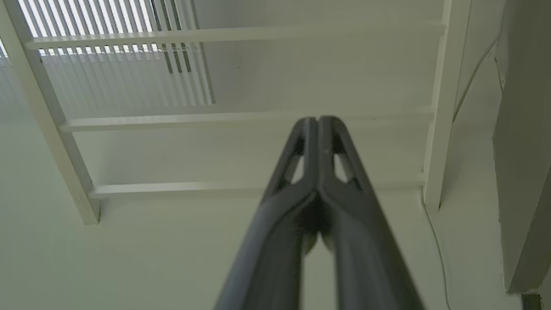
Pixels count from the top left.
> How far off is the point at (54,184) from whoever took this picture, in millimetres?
Around 1144 mm
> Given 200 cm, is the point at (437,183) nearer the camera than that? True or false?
True
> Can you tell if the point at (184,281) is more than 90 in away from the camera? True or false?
False
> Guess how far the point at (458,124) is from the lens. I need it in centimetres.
Around 99.8 cm
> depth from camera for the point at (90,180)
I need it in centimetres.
Around 106.2 cm
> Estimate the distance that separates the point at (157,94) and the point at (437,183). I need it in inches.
Around 28.2 in
